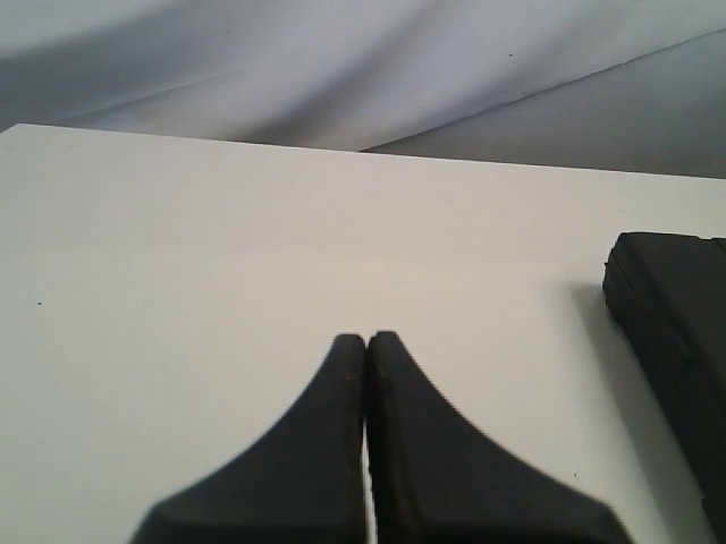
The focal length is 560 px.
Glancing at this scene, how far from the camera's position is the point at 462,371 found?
38.4cm

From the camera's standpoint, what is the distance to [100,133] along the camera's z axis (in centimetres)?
71.9

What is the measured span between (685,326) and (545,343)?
0.320 ft

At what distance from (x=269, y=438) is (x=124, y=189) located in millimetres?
575

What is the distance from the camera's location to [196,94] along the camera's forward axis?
93.5cm

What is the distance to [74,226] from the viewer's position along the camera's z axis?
0.527 metres

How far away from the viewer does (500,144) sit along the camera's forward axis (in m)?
0.953

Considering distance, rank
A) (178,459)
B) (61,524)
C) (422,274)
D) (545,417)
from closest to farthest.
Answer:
1. (61,524)
2. (178,459)
3. (545,417)
4. (422,274)

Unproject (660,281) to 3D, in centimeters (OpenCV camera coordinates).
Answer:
(20.1, 2.3, 37.9)

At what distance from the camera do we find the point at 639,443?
339mm

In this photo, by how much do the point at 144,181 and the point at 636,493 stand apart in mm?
531

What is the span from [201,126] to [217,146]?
29.6 centimetres

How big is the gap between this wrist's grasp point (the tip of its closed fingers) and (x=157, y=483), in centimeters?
23.8

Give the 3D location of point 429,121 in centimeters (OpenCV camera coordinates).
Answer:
(11.5, -21.0, 93.9)

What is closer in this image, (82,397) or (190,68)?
(82,397)

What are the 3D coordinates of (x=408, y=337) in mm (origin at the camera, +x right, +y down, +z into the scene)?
(35, 67, 411)

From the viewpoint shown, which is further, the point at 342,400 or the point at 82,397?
the point at 82,397

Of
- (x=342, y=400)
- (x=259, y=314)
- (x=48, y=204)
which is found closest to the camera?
(x=342, y=400)

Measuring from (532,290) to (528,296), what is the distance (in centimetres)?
1.1

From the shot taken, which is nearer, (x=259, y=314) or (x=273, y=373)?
(x=273, y=373)

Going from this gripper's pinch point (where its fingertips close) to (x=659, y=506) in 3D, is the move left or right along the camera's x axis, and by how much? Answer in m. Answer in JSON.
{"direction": "right", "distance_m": 0.159}

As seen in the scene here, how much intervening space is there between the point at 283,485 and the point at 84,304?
1.382ft

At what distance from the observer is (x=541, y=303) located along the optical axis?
45.2 cm

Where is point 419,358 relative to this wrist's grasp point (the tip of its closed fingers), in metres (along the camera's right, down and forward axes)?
(0.039, 0.047, 0.274)

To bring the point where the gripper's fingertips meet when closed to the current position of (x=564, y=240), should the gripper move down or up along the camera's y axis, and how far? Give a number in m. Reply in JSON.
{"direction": "up", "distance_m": 0.038}

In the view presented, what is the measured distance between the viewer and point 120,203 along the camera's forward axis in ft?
1.858

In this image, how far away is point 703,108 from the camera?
891 millimetres
